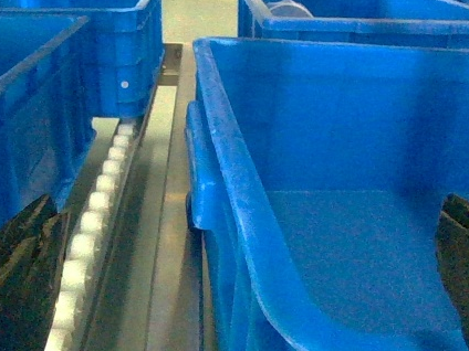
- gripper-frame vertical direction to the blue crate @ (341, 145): down
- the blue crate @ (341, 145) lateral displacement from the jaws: right: 0.123 m
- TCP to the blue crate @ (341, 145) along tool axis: 0.299 m
